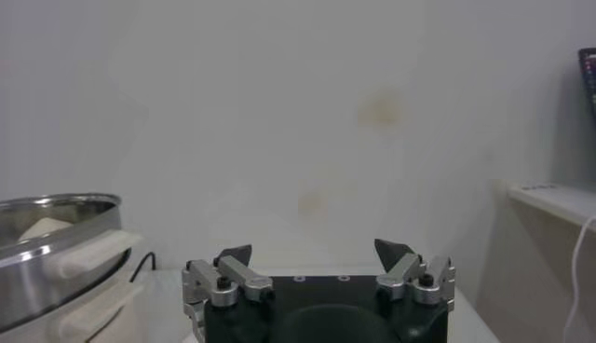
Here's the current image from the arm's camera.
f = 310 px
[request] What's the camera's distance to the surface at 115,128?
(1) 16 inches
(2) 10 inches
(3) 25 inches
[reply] 3
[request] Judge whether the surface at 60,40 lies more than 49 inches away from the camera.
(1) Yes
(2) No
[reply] 2
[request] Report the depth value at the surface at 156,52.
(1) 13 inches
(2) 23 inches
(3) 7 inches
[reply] 2
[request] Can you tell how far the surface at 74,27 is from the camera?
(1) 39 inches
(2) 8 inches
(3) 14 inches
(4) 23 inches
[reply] 4
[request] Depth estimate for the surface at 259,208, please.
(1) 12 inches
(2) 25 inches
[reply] 2
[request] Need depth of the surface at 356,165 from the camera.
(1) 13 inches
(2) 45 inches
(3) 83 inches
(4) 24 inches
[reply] 4
